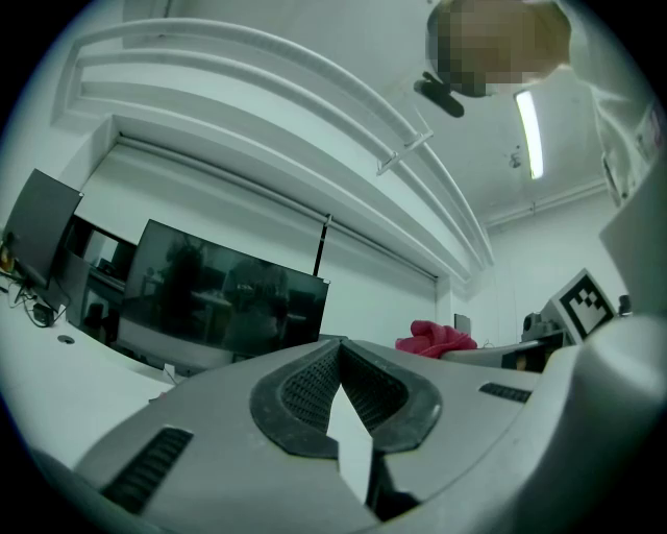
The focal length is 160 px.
Who's closer to the camera, pixel 261,247 or pixel 470,266?
Answer: pixel 261,247
What's the spatial distance between pixel 470,266 and pixel 471,266?
Answer: 0.06 meters
the depth at pixel 471,266?
Answer: 2.27 meters
Please compare pixel 442,314 and pixel 385,136 and say which is nearer to the camera.
Answer: pixel 385,136
How far is pixel 261,247 away from pixel 461,278?
Answer: 2.72 meters
